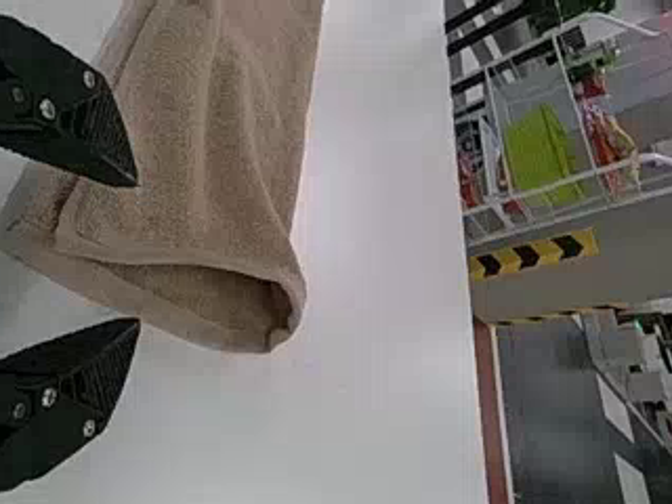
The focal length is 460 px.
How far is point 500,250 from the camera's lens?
240.7 cm

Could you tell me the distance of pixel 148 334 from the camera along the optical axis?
0.776ft

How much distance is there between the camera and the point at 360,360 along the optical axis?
38.2 cm

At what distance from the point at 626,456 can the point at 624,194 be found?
6057 mm

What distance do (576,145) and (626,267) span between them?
96.4cm

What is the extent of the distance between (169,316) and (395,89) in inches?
18.90

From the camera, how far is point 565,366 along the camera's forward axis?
15.601 ft

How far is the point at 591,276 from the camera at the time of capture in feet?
8.062

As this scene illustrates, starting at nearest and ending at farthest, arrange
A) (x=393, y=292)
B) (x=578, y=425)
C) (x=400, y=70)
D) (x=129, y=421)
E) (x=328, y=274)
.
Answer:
1. (x=129, y=421)
2. (x=328, y=274)
3. (x=393, y=292)
4. (x=400, y=70)
5. (x=578, y=425)

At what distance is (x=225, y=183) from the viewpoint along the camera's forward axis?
0.941 feet

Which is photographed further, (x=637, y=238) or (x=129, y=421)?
(x=637, y=238)

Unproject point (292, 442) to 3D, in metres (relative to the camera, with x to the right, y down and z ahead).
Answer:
(-0.029, 0.124, 0.297)

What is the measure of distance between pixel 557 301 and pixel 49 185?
288.6 cm

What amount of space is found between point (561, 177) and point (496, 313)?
1423mm

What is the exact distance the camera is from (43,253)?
0.665 ft

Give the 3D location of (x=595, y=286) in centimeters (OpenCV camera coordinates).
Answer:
(137.7, 18.5, 253.5)

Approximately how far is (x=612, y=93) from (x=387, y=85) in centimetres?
221.1

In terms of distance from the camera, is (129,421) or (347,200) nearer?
(129,421)

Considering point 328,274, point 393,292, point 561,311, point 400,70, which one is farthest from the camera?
point 561,311

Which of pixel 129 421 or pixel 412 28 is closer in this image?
pixel 129 421

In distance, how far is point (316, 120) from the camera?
42.5 centimetres

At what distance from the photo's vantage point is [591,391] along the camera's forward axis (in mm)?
5458

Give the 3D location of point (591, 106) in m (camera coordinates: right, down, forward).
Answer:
(0.926, -0.534, 1.727)
